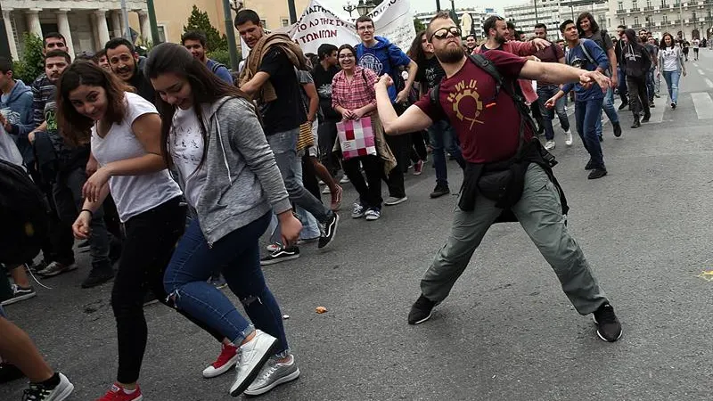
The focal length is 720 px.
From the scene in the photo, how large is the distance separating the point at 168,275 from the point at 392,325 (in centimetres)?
154

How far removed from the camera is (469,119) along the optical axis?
12.4 ft

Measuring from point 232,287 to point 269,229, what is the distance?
11.5ft

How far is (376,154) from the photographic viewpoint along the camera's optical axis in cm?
746

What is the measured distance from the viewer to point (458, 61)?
3.76 metres

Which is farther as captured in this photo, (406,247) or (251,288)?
(406,247)

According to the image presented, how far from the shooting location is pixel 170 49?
10.0 feet

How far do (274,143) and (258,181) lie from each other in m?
2.84

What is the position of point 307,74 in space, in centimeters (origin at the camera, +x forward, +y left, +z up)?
(635, 43, 111)

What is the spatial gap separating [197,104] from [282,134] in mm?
2918

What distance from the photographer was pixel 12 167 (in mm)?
3770

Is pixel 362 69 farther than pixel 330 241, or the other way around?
pixel 362 69

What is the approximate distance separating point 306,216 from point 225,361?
3107 mm

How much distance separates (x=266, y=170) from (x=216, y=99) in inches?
15.0

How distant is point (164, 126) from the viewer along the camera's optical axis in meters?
3.31

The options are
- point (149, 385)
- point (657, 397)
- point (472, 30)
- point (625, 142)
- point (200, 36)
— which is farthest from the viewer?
point (472, 30)

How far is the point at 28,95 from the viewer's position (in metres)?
6.87

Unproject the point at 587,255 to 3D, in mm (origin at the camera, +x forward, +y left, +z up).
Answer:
(5191, -1658, -393)

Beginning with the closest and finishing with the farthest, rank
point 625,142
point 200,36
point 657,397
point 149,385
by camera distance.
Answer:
1. point 657,397
2. point 149,385
3. point 200,36
4. point 625,142

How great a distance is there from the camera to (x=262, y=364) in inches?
120

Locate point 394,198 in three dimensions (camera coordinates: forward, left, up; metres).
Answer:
(8.23, -0.43, 0.03)

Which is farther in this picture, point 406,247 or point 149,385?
point 406,247

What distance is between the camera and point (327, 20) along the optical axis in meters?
10.7
